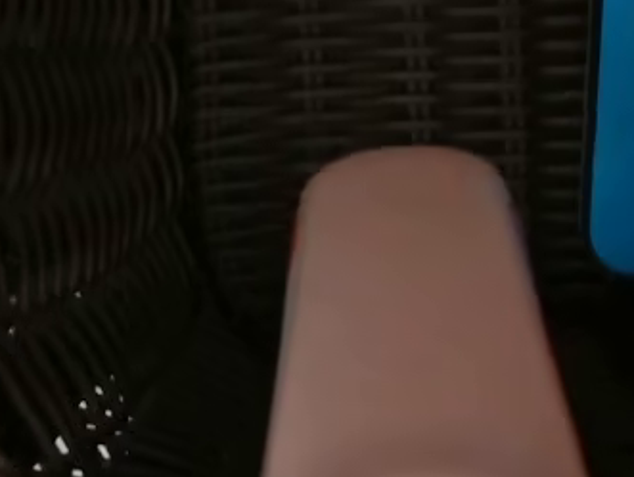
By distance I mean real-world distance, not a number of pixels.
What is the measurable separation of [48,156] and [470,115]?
0.10m

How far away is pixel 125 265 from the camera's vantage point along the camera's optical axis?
0.835 ft

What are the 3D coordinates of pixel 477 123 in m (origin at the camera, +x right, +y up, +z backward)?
(0.039, 0.028, -0.279)

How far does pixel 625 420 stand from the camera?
23.9 cm

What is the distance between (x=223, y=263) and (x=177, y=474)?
0.08 metres

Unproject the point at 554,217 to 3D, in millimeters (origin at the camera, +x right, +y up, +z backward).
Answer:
(58, 5, -281)

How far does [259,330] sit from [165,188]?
0.04m

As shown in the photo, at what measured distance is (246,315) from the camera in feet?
0.94

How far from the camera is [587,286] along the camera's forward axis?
0.28 meters

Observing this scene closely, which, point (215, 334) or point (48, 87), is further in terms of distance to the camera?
point (215, 334)

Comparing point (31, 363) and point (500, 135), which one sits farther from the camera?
point (500, 135)

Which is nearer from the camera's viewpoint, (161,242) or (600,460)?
(600,460)

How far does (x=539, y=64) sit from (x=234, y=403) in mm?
107

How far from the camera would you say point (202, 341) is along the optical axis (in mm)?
274

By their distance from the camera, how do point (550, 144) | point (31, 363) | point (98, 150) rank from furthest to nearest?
1. point (550, 144)
2. point (98, 150)
3. point (31, 363)

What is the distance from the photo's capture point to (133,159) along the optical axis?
0.26 metres

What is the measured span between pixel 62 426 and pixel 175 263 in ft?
0.23

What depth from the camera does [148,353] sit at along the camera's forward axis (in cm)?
25.2

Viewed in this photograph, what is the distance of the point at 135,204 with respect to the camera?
0.26m

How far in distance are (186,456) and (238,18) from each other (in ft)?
0.35

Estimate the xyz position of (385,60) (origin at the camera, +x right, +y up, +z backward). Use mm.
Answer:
(17, 43, -278)

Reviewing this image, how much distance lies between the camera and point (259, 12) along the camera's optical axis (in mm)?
278

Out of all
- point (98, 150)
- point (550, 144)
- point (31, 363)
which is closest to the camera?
point (31, 363)
